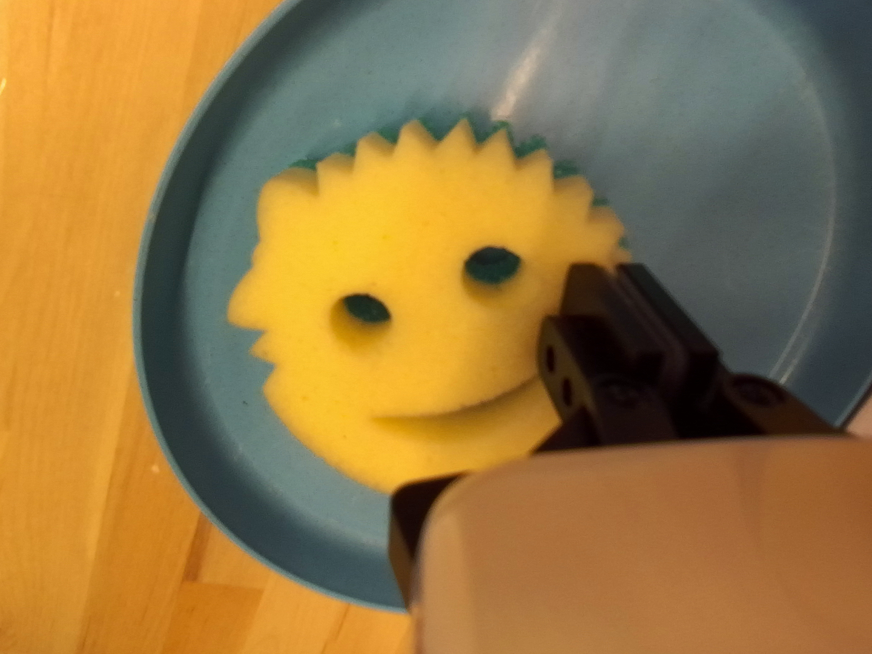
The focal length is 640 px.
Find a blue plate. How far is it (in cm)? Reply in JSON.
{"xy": [738, 169], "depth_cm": 20.4}
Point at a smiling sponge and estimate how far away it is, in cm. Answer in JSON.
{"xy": [412, 254], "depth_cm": 15.3}
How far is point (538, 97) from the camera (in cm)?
18.6
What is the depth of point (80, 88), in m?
0.174
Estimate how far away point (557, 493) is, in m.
0.074
